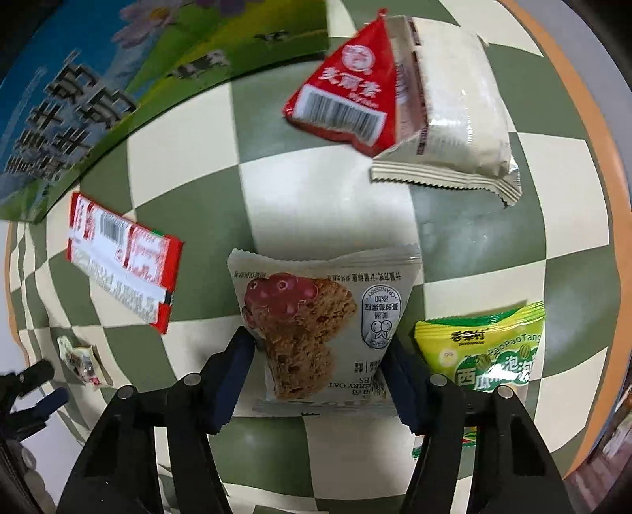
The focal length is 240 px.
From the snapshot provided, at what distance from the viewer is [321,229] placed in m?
0.12

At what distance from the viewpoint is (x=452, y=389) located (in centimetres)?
6.7

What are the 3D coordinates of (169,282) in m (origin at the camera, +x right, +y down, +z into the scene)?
(-0.094, 0.008, 0.129)

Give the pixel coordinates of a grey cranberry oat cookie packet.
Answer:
(316, 336)

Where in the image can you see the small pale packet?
(83, 362)

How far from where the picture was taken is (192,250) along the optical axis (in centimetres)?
12.4

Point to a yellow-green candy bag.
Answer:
[486,356]

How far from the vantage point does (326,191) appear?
0.11 meters

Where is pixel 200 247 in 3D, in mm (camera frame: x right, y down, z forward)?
(-68, -13, 123)

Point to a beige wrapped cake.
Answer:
(458, 119)

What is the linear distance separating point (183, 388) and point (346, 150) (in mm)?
125

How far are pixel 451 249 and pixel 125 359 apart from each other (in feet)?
0.82

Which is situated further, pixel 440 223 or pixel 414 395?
pixel 440 223

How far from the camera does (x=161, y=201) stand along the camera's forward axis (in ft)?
0.41

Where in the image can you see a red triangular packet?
(348, 95)

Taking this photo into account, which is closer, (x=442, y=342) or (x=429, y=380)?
(x=429, y=380)

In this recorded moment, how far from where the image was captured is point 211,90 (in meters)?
0.11

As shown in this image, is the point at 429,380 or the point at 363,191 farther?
the point at 363,191

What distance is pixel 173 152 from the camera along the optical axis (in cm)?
12.0

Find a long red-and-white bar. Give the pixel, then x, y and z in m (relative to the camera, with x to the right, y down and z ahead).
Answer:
[119, 257], at (-0.146, -0.009, 0.128)

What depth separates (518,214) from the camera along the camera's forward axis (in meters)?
0.10

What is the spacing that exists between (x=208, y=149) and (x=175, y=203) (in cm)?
3.8

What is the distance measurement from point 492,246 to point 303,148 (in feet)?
0.38
